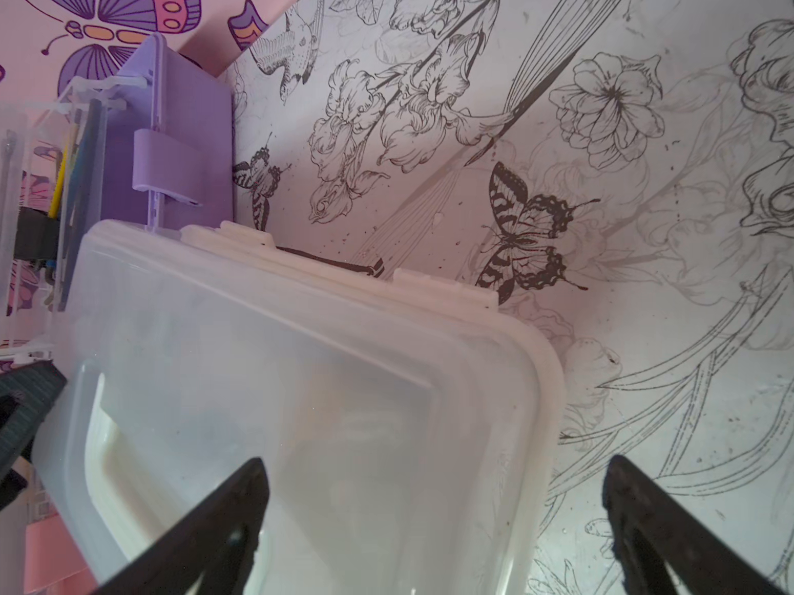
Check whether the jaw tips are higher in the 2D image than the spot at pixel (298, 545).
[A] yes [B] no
[A]
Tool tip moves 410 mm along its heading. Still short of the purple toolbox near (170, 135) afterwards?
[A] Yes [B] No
[B]
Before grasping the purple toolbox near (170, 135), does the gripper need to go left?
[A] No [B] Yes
[B]
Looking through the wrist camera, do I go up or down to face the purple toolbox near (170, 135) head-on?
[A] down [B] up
[B]
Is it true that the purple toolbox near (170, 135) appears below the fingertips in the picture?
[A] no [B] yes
[A]
